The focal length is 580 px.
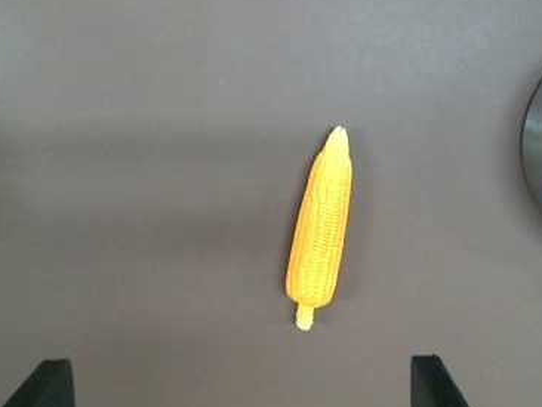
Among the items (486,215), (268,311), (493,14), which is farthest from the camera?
(268,311)

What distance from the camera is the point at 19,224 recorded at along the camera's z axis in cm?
62.2

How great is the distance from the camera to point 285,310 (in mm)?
623

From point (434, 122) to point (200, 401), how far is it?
395 mm

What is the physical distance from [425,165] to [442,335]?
0.605 ft

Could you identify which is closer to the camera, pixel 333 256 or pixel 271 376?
pixel 333 256

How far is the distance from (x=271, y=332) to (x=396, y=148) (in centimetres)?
23.7

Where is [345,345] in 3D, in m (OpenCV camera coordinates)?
(0.080, 0.152, 0.627)

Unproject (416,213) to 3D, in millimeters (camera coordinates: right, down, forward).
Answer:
(150, 10, 589)

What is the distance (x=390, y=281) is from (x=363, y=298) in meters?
0.03

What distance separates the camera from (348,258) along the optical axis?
60.5cm

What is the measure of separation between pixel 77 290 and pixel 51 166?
13.8cm

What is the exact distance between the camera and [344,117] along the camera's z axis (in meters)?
0.57

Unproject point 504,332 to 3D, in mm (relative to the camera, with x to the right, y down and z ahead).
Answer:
(246, 135, 610)

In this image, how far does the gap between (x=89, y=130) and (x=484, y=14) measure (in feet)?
1.36

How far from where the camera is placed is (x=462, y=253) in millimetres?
595

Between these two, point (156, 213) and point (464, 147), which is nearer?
point (464, 147)

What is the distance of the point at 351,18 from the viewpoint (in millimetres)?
549

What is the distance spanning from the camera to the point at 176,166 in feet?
1.96

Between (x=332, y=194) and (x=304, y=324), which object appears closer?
(x=332, y=194)

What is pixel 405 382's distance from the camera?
63.1 centimetres

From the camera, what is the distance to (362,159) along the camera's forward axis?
1.904ft

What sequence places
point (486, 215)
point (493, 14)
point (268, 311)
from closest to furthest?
point (493, 14), point (486, 215), point (268, 311)
